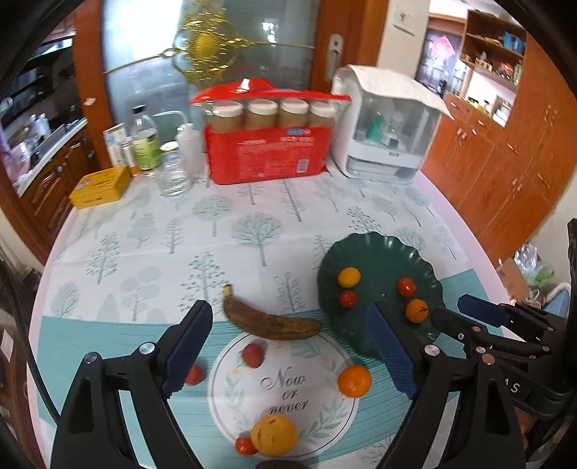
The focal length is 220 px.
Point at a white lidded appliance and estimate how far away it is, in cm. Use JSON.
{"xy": [386, 130], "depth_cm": 45.7}
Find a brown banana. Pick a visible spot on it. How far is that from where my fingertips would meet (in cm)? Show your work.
Where the fingertips would meet: pixel (286, 302), depth ~ 13.1 cm
Brown banana: pixel (271, 323), depth ~ 27.4 cm
Ahead = object depth - fingertip depth = 27.4 - 13.1 = 14.3 cm
Right of the fingertips ~ -2.1 cm
Down from the fingertips ~ 6.7 cm
Total distance = sqrt(ahead**2 + right**2 + down**2) = sqrt(14.3**2 + (-2.1)**2 + 6.7**2) = 15.9 cm
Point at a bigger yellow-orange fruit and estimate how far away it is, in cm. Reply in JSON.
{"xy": [274, 435], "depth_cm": 17.0}
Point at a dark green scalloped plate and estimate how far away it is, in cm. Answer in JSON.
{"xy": [379, 252], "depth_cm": 38.8}
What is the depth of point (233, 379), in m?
0.25
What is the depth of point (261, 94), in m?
0.35
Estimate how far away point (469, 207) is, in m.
1.44
